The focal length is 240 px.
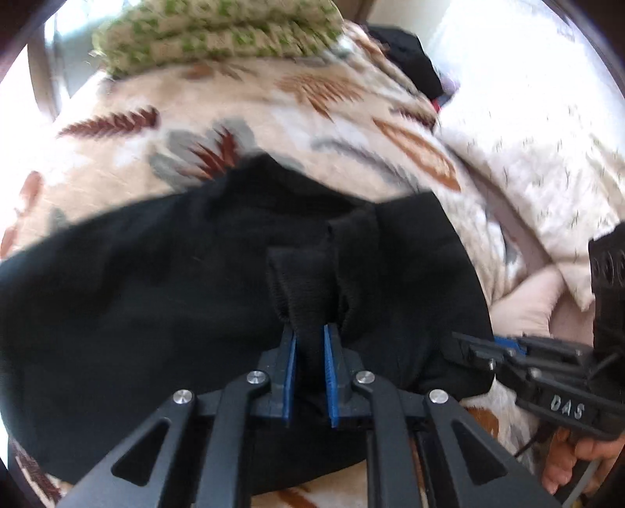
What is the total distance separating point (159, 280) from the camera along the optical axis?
0.401 ft

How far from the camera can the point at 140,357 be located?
0.337 feet

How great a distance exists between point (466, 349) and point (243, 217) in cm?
16.8

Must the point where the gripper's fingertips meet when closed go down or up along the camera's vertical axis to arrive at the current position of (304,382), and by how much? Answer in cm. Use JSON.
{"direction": "down", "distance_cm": 2.3}

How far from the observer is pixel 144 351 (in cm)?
10.5

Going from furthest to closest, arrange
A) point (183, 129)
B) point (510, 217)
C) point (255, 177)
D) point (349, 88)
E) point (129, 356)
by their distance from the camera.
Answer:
point (349, 88), point (510, 217), point (183, 129), point (255, 177), point (129, 356)

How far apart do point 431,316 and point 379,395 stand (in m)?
0.097

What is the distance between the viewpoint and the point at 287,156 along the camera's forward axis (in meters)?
0.211

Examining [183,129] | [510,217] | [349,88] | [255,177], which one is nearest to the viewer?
[255,177]

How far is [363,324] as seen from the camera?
133 mm

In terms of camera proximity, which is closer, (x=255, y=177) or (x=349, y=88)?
(x=255, y=177)

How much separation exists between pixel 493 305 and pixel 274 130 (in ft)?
1.111

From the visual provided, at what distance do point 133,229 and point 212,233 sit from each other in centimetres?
5.4

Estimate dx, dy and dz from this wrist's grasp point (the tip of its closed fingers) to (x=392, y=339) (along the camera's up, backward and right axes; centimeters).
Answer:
(-0.9, -0.6, 5.2)

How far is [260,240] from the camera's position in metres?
0.152

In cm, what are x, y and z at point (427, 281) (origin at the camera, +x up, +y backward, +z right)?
(-0.9, -14.8, 8.1)

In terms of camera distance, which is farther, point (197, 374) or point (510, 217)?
point (510, 217)

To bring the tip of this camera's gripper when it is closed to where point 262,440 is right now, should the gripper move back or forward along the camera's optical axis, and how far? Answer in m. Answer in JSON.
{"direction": "back", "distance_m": 0.029}

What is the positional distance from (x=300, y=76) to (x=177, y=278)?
1.232ft

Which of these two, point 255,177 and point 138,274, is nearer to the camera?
point 138,274

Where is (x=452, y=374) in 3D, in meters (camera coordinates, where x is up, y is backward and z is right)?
(-0.070, -0.127, 0.096)

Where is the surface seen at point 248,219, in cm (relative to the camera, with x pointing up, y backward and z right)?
(3.3, -15.6, -4.0)

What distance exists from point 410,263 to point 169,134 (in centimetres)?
25.1

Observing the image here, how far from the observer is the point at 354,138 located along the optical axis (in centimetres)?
25.6

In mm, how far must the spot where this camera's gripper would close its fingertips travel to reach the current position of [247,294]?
41

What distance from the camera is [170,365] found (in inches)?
4.23

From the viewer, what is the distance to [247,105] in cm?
23.3
